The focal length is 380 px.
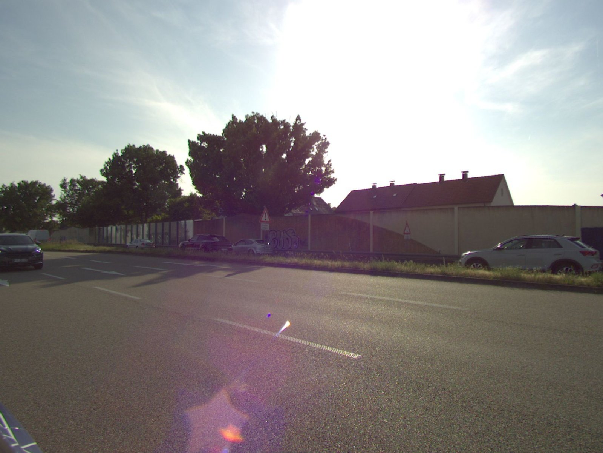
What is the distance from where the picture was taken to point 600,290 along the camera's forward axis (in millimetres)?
8989

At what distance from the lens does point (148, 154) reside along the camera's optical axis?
201 ft

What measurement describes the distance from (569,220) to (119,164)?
60.8 meters

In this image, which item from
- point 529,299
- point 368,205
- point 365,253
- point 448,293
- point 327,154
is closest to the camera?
point 529,299

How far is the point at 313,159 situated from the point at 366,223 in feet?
56.6

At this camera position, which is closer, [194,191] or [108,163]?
[194,191]

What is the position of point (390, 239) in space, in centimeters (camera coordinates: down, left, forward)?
(85, -615, 2602)

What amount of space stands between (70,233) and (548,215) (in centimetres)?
8068

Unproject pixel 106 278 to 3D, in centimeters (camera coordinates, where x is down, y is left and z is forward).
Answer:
(182, 709, 1361)

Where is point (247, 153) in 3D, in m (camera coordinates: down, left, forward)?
(-7.48, 5.73, 39.28)

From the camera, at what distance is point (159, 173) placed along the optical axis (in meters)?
67.6

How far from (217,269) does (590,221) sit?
1811 centimetres

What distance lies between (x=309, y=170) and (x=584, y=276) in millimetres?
34944

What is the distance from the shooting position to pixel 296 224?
32.1 m

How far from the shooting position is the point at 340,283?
1121 centimetres

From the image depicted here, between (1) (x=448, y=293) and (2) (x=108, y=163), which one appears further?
(2) (x=108, y=163)

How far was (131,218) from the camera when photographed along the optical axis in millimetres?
72231

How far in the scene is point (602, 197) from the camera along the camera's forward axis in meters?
34.9

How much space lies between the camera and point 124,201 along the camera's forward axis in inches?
2314

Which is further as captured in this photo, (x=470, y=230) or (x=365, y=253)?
(x=365, y=253)

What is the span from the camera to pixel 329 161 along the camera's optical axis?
43.4m

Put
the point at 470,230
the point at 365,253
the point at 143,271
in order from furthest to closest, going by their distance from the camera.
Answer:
1. the point at 365,253
2. the point at 470,230
3. the point at 143,271

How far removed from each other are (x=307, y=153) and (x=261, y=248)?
1557 cm
